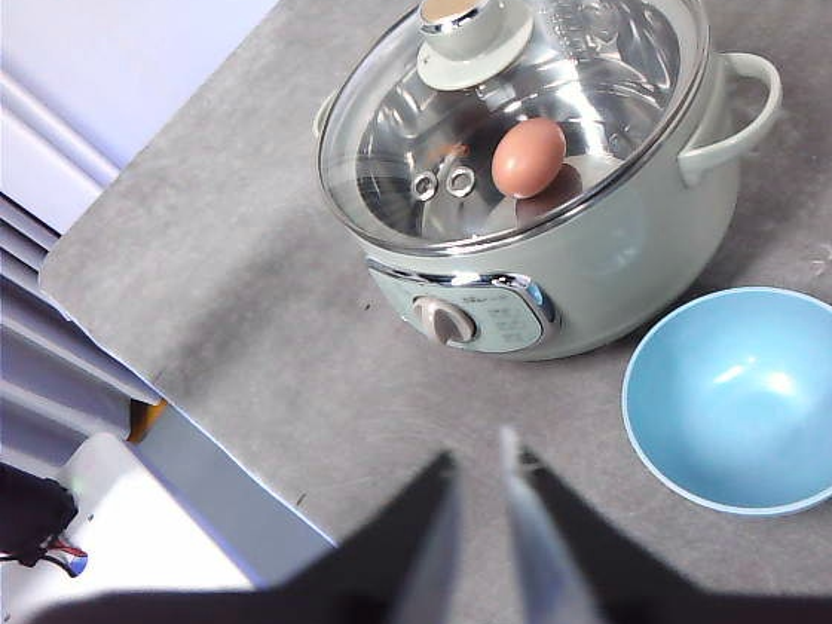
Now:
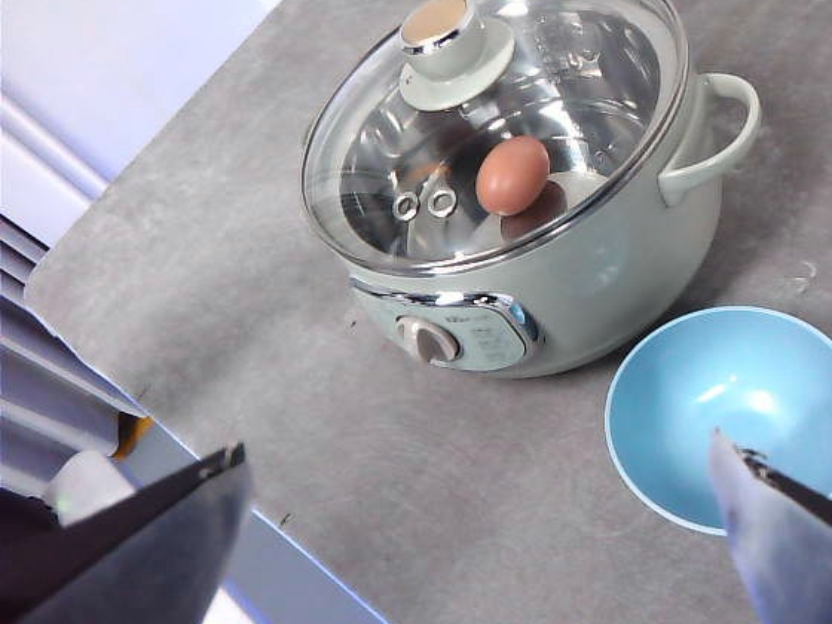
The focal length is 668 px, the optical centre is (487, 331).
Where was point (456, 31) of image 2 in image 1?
[475, 10]
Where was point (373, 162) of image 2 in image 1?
[390, 144]
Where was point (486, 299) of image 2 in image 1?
[504, 279]
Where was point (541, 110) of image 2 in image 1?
[557, 93]
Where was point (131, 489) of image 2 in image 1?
[149, 474]
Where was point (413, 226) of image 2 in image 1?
[429, 208]
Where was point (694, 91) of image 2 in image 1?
[715, 70]
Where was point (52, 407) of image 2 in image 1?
[64, 394]
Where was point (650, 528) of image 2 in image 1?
[666, 508]
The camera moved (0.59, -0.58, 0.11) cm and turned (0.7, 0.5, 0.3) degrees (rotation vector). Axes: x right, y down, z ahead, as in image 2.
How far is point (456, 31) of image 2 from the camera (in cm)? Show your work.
In image 1: (475, 10)
Lens distortion: small
Without the rotation = (475, 10) rotated by (-0.7, -0.5, -0.3) degrees = (468, 20)
Parallax in x = 468 − 456 = 12 px
Pixels from centre = 468 − 487 = -19 px
Depth = (focal length × move right − pixels from centre × move ahead) / parallax = (668 × 0.59 − (-19) × 0.11) / 12 = (394.12 − (-2.09)) / 12 = 396.21 / 12 = 33.0 cm
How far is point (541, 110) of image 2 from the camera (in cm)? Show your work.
In image 1: (557, 93)
Lens distortion: small
Without the rotation = (557, 93) rotated by (-0.7, -0.5, -0.3) degrees = (550, 102)
Parallax in x = 550 − 541 = 9 px, too small to triangulate
Depth ≈ 46.4 cm
